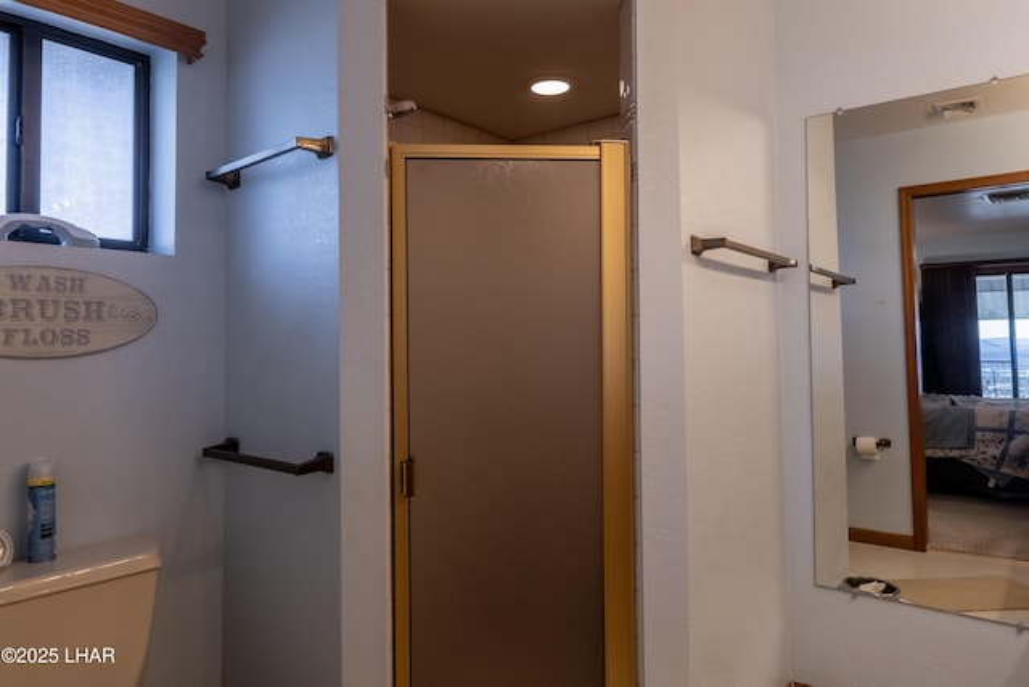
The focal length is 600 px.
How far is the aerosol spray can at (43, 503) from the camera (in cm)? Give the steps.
Edges: (41, 457), (41, 562)
Physical size ≈ 24.2 cm
Apparent size = 562 - 457 = 105 px
Depth = focal length * physical size / apparent size = 600 * 24.2 / 105 = 138.3 cm
